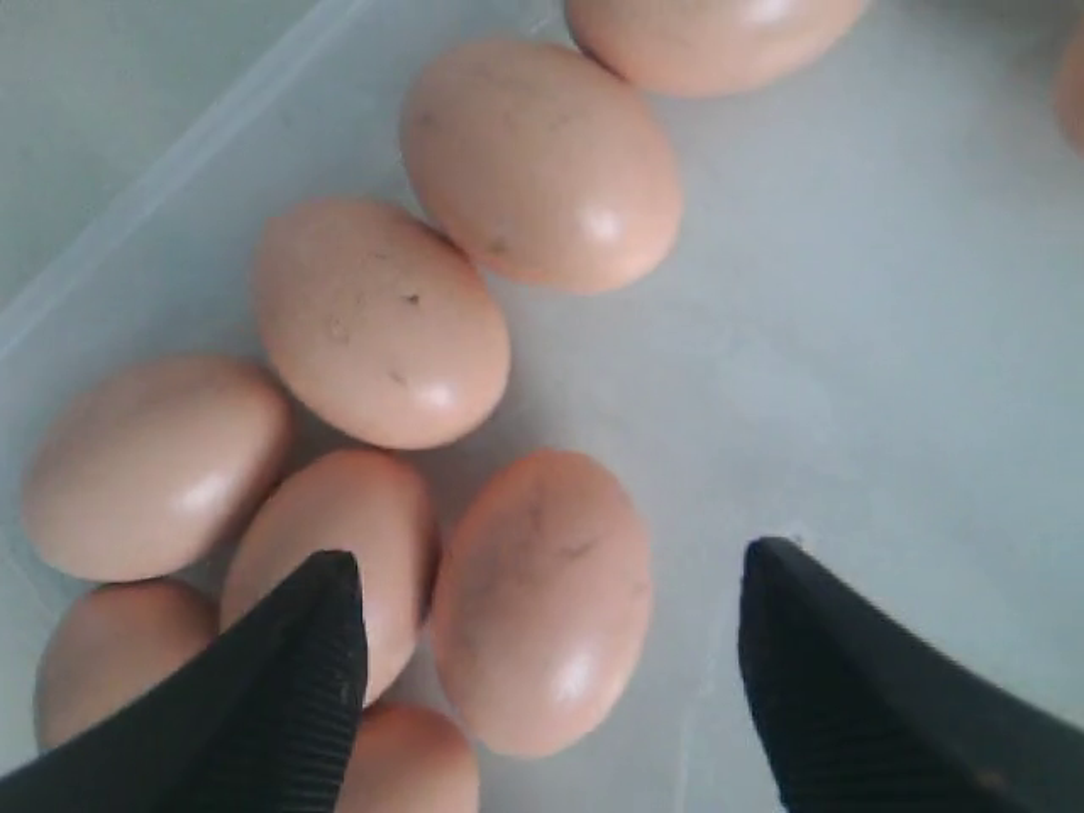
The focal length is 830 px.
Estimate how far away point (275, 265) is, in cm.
16.0
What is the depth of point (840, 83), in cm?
18.4
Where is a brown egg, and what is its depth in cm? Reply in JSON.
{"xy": [539, 160], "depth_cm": 15.0}
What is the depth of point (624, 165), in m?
0.15
